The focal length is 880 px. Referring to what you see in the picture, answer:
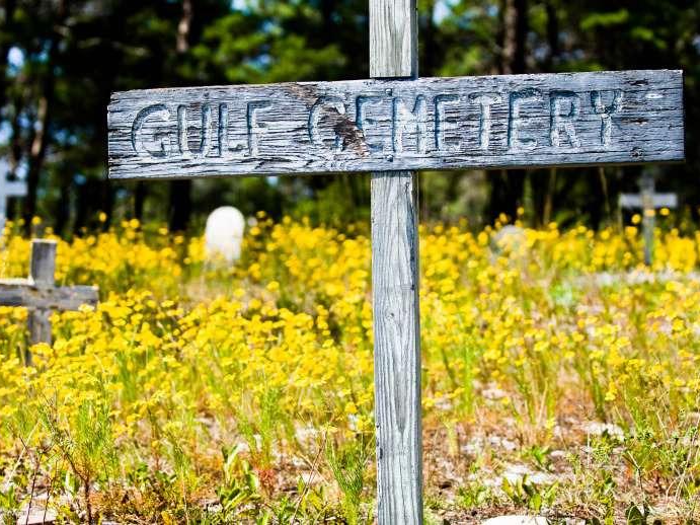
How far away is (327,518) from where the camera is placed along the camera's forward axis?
3262mm

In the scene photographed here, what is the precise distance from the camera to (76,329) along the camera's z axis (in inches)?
167

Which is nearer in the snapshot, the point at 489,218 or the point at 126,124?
the point at 126,124

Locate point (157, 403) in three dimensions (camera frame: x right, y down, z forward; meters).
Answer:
(-0.94, 0.69, 4.29)

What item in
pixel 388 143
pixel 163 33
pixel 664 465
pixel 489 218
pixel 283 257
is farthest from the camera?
pixel 163 33

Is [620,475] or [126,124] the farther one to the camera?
[620,475]

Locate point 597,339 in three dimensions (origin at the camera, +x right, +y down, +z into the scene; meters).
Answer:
(1.40, 0.43, 4.99)

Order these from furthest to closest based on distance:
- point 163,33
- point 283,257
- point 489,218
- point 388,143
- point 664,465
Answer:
point 163,33 > point 489,218 > point 283,257 > point 664,465 > point 388,143

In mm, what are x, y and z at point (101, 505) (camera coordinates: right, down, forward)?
(-961, 939, 3406)

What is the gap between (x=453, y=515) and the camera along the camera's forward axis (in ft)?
11.0

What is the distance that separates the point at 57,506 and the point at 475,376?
263cm

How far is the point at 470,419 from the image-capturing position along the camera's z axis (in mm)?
4253

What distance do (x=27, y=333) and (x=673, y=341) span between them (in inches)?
144

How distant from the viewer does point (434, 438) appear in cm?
403

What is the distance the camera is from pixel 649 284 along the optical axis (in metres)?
6.84

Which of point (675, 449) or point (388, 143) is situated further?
point (675, 449)

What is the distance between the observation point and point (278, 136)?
9.25 feet

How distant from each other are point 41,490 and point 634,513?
240cm

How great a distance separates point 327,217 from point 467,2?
7.67 meters

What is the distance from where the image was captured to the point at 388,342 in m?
2.81

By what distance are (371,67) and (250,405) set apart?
5.99ft

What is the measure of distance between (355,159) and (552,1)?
1399 cm

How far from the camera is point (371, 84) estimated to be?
9.12ft
